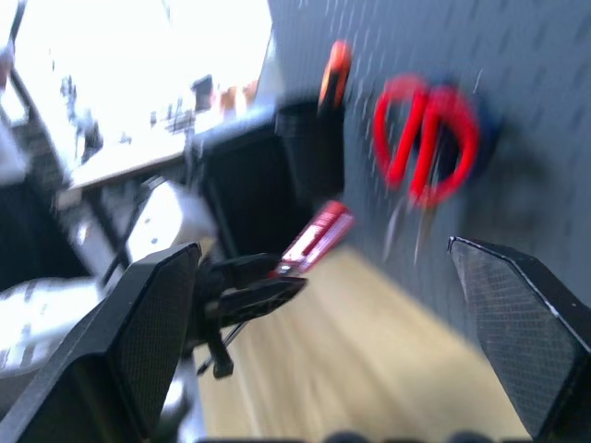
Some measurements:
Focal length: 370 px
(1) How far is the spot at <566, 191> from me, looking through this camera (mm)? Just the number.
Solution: 226
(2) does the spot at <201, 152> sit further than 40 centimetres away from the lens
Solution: yes
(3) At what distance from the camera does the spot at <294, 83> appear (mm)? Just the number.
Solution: 592
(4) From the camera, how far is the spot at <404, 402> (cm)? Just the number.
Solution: 34.5
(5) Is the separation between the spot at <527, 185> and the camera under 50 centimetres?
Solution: yes
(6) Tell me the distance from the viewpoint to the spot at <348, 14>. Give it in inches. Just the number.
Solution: 14.8
